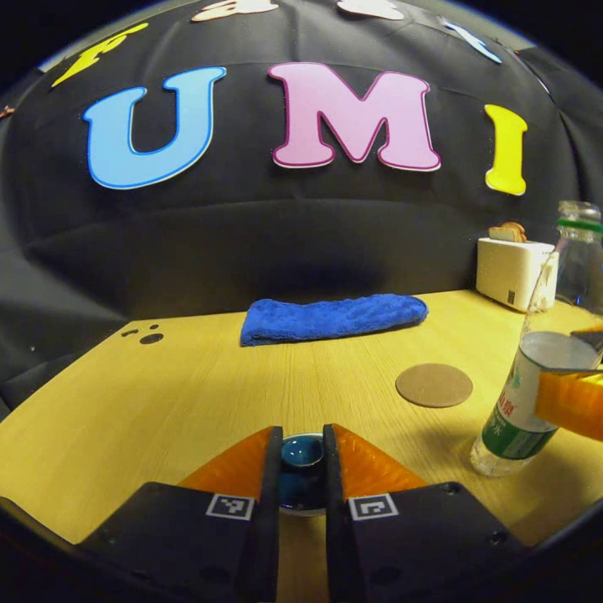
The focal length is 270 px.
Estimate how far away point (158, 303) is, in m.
0.573
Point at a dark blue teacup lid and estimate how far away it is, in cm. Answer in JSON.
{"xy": [302, 454], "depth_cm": 11.7}
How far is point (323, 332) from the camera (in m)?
0.447
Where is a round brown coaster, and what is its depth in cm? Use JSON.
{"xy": [434, 385], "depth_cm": 27.1}
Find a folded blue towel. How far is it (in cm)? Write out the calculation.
Location: (334, 318)
Endpoints: (244, 323), (428, 310)
Apparent size = √((428 − 244)² + (323 − 310)²) = 184 px
Actual size ≈ 34.0 cm
Distance = focal length × actual size / apparent size = 270 × 34.0 / 184 = 49.9 cm
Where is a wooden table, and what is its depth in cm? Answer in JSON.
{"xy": [162, 402], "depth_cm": 28.8}
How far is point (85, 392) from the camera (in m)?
0.294
